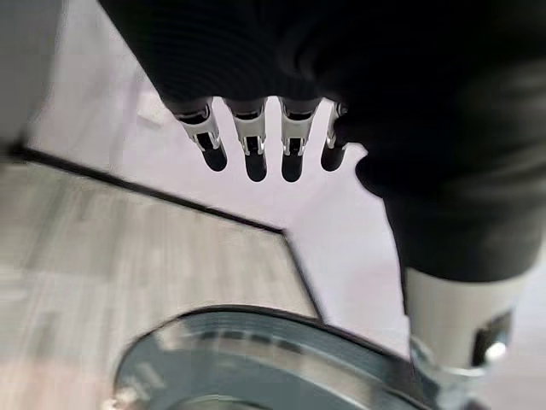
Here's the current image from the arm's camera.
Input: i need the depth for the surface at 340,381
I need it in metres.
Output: 0.158 m
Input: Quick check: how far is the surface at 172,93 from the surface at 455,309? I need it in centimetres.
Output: 11.0 cm
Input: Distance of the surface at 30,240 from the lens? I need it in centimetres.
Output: 63.9 cm
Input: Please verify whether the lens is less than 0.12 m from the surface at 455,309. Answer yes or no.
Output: yes
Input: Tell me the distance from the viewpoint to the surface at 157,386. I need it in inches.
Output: 9.8 in
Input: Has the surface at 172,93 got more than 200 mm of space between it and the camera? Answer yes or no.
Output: no
